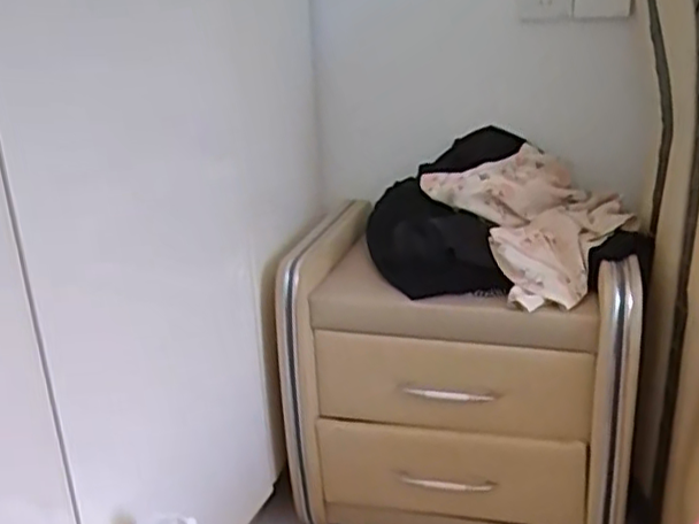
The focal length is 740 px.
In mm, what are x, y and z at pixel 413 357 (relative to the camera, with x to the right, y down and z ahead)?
(97, 145, 1126)

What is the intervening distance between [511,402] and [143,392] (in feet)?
1.74

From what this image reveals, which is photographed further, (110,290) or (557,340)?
(557,340)

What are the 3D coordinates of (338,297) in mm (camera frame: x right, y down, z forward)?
(-16, 50, 1063)

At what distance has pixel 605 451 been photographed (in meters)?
0.95

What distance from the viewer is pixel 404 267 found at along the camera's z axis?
1.05 meters

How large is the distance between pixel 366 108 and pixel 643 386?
46.6cm

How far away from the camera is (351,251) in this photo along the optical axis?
3.368ft

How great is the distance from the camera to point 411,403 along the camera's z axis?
44.84 inches

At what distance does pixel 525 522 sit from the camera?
1.13m

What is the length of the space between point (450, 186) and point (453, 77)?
0.18m

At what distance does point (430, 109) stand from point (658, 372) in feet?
1.50

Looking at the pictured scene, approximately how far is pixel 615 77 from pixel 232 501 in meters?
0.79

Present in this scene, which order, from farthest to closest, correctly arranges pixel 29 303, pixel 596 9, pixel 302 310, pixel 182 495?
pixel 182 495 → pixel 302 310 → pixel 596 9 → pixel 29 303

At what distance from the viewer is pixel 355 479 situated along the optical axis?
114.6 cm

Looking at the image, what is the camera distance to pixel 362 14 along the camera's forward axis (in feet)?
2.42

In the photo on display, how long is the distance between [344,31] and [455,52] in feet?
1.06

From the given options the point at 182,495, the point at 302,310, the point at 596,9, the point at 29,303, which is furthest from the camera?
the point at 182,495

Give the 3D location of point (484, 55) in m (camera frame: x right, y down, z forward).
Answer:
(0.187, -0.286, 1.031)

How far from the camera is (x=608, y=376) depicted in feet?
2.98

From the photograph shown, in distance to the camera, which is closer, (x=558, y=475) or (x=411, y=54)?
(x=411, y=54)

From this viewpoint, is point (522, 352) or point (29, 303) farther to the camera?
point (522, 352)

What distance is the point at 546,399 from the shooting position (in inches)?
42.91
